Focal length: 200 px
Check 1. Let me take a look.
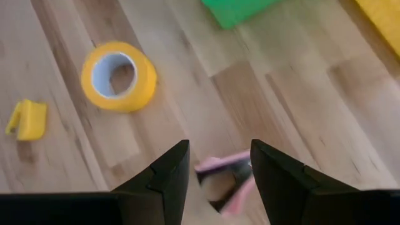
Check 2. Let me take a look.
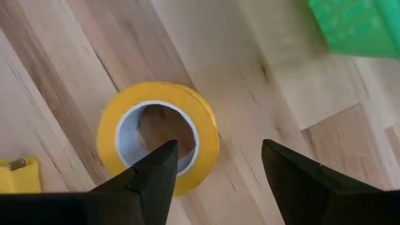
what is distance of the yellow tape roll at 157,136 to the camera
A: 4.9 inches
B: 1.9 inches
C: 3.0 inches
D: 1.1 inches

A: 4.9 inches

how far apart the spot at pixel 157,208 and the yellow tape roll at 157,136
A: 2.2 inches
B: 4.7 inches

A: 2.2 inches

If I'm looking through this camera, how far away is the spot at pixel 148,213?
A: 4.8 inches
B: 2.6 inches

B: 2.6 inches

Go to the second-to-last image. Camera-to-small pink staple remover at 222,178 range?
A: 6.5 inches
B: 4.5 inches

A: 6.5 inches

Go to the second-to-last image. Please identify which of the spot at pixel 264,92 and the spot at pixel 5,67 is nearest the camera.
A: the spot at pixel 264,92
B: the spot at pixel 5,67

A: the spot at pixel 264,92

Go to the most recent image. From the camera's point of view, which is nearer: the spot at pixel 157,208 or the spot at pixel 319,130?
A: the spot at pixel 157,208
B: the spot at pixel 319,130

A: the spot at pixel 157,208

